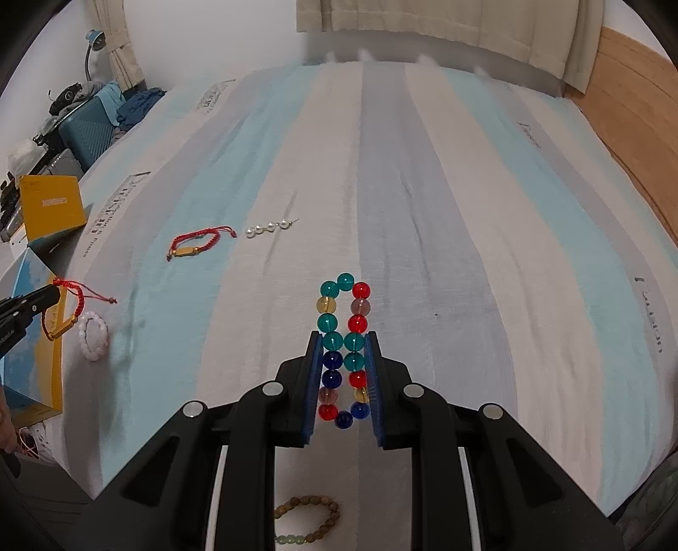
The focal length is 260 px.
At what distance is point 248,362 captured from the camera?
0.702 ft

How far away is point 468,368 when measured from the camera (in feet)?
0.678

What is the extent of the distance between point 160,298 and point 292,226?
0.608 ft

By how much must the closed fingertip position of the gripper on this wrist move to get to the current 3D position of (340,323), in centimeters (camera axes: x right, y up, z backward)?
(-0.6, -0.4, -9.2)

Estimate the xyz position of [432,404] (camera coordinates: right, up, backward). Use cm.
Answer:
(2.5, -3.7, -6.6)

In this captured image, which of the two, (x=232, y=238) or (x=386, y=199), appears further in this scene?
(x=386, y=199)

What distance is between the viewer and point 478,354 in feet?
0.700

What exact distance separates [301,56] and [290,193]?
894 mm

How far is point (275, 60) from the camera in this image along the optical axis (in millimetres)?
775

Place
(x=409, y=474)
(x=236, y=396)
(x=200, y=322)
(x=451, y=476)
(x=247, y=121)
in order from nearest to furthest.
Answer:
(x=451, y=476), (x=409, y=474), (x=236, y=396), (x=200, y=322), (x=247, y=121)

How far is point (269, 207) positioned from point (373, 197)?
141 millimetres

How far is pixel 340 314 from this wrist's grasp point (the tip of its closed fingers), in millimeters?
98

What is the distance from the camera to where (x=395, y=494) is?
0.150 metres

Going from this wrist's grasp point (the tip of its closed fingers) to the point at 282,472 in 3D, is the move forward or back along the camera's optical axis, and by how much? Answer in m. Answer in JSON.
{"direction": "forward", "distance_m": 0.032}

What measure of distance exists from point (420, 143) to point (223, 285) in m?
0.417

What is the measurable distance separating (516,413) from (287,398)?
0.730 feet

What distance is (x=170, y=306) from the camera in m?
0.243

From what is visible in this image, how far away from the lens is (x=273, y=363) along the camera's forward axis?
0.704ft

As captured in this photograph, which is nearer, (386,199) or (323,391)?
(323,391)

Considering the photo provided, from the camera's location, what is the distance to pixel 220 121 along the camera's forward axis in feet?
1.819

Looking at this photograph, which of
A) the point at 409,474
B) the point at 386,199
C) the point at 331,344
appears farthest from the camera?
the point at 386,199

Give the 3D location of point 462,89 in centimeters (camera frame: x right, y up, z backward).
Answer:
(38.5, 62.1, -64.2)

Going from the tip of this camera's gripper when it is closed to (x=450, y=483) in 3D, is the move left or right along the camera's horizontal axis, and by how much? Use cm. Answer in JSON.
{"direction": "right", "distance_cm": 2.1}

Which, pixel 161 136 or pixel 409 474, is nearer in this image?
pixel 409 474

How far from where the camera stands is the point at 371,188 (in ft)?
1.152

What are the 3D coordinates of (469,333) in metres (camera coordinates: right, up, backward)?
(0.117, -0.055, -0.225)

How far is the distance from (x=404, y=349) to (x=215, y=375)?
0.571 feet
